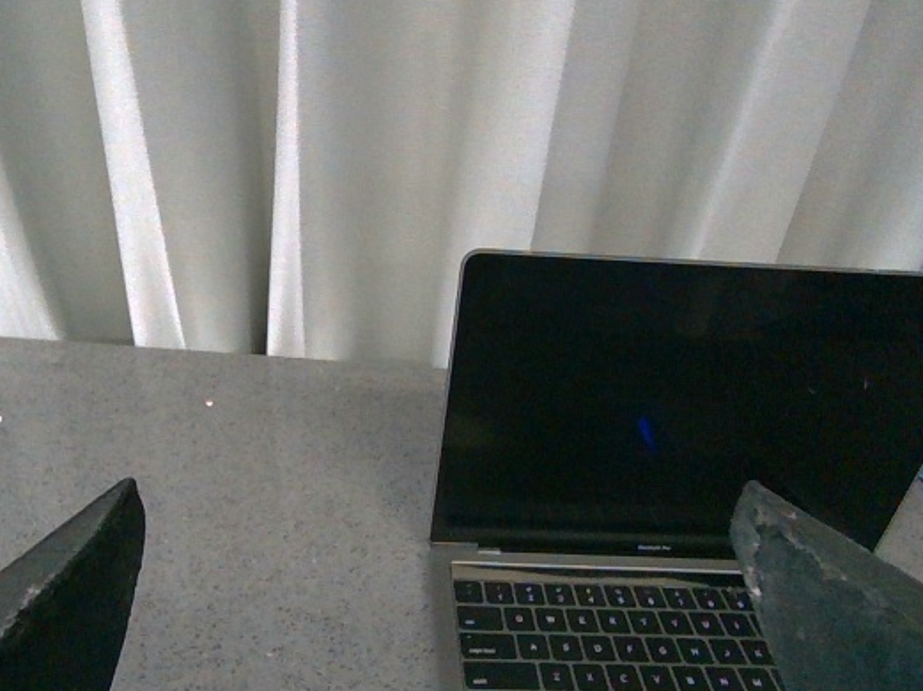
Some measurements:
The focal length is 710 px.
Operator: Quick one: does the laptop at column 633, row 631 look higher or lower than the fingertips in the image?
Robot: lower
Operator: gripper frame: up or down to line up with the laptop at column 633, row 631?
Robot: down
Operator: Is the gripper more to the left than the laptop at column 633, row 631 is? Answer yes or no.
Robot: yes
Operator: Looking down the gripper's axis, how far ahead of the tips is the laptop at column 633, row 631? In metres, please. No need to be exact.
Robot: about 0.20 m
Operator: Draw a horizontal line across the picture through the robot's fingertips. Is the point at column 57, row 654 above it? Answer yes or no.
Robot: no
